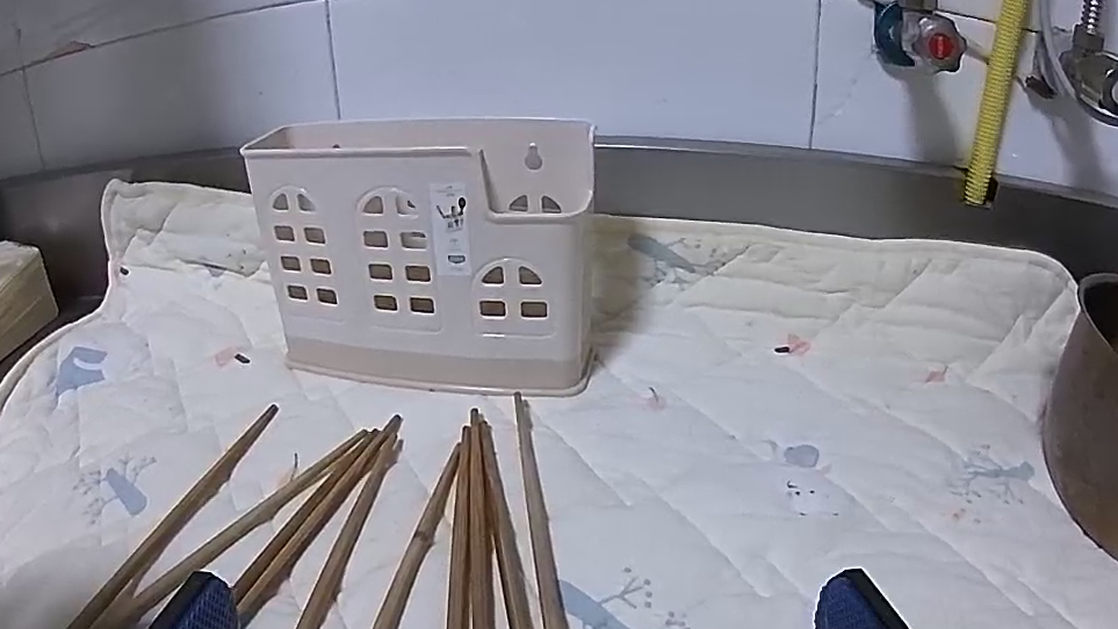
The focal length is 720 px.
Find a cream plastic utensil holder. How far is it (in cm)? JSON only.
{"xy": [428, 251], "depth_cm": 36.9}
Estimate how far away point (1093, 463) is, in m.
0.266
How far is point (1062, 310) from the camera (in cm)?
40.3
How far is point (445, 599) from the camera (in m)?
0.286
